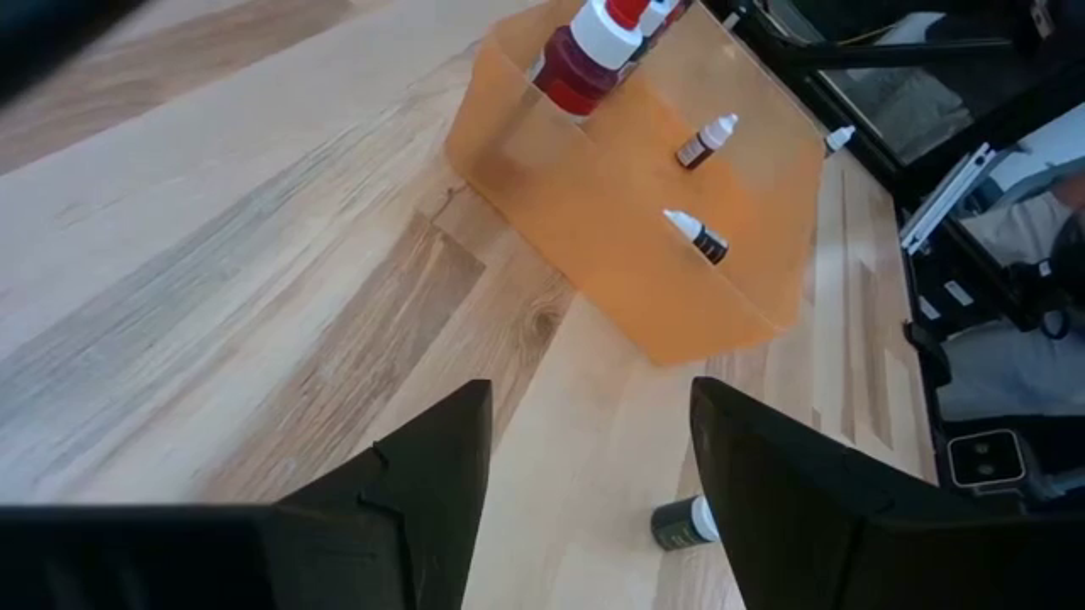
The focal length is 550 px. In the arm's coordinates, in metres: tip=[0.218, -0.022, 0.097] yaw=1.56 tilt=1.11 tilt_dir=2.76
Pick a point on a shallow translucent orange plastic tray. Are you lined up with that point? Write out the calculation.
Shallow translucent orange plastic tray: at (582, 183)
Spot straight below the gripper: (391, 525)
Offset right in the image ≈ 0.039 m
Offset up in the image ≈ 0.134 m
Image right, in the arm's axes = (cos(yaw), sin(yaw)) = (cos(1.56), sin(1.56)) = (0.011, 1.000)
Image up, in the arm's axes = (-sin(yaw), cos(yaw)) = (-1.000, 0.011)
Move = offset right × image right + offset up × image up = 0.039 × (0.011, 1.000) + 0.134 × (-1.000, 0.011) = (-0.134, 0.040) m
Target = tip + move = (0.218, -0.022) + (-0.134, 0.040) = (0.084, 0.018) m
Length of the move = √((-0.134)² + 0.040²) = 0.140 m
Lined up (within 0.02 m)? 0.140 ≥ 0.02, so no
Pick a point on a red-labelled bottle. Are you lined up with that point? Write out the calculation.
Red-labelled bottle: at (594, 44)
Spot straight below the gripper: (391, 525)
Offset right in the image ≈ 0.013 m
Offset up in the image ≈ 0.162 m
Image right, in the arm's axes = (cos(yaw), sin(yaw)) = (cos(1.56), sin(1.56)) = (0.011, 1.000)
Image up, in the arm's axes = (-sin(yaw), cos(yaw)) = (-1.000, 0.011)
Move = offset right × image right + offset up × image up = 0.013 × (0.011, 1.000) + 0.162 × (-1.000, 0.011) = (-0.162, 0.015) m
Target = tip + move = (0.218, -0.022) + (-0.162, 0.015) = (0.056, -0.007) m
Length of the move = √((-0.162)² + 0.015²) = 0.163 m
Lined up (within 0.02 m)? 0.163 ≥ 0.02, so no
